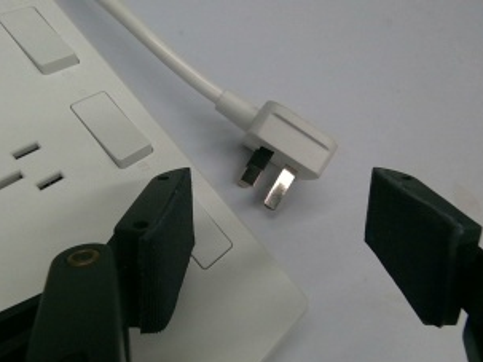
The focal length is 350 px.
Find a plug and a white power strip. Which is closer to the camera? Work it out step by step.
Plug: pixel (287, 142), depth ≈ 13.8 cm
White power strip: pixel (34, 179), depth ≈ 10.7 cm
Compare the depths: 10.7 < 13.8
Closer: white power strip
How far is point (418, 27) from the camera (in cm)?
27.0
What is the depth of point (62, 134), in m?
0.12
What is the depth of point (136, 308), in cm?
7.2
